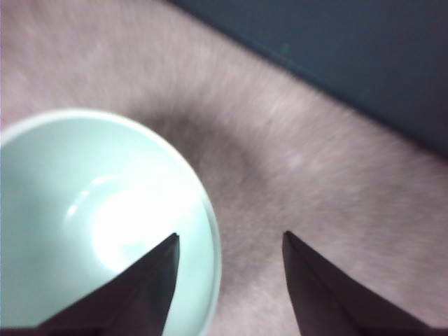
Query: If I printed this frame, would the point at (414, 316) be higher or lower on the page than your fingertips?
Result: lower
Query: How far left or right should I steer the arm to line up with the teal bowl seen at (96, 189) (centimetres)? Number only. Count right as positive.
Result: -7.4
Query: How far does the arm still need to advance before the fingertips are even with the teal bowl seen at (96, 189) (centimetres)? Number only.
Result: 5.5
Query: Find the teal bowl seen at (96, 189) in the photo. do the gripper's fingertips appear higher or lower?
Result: lower
